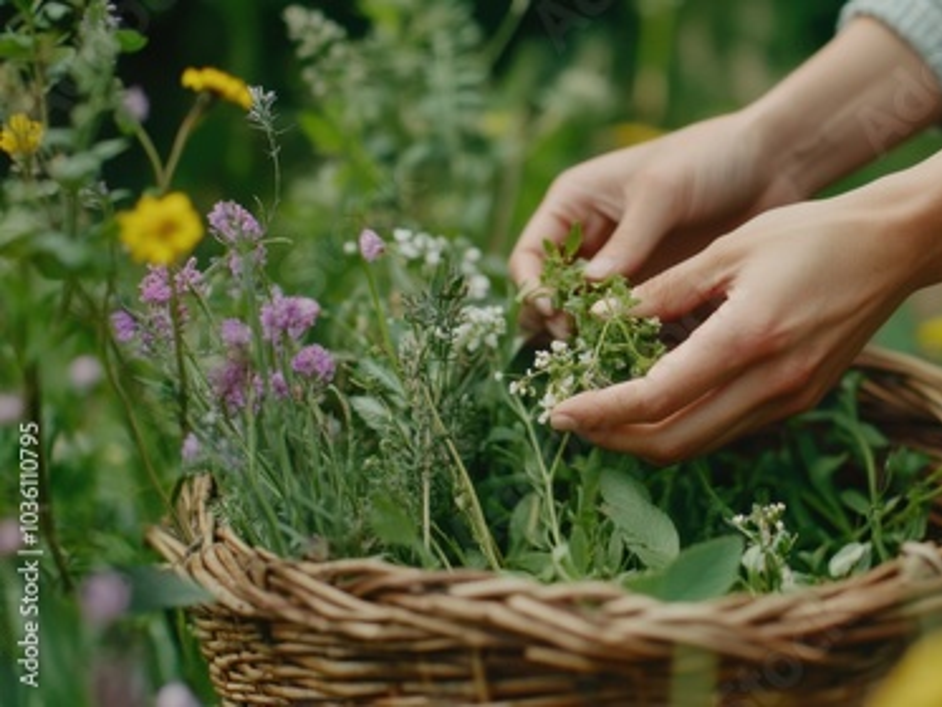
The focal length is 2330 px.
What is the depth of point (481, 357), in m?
1.06
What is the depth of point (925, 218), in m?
1.00
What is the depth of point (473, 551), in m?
1.01
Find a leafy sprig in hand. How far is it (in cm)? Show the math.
Location: (592, 332)
Endpoints: (579, 228), (587, 390)
Size in pixels = √((587 − 579)² + (390 − 228)²) = 162 px
True size ≈ 7.0 cm
Depth = focal length × true size ÷ size in pixels = 2330 × 7.0 ÷ 162 = 100.7 cm
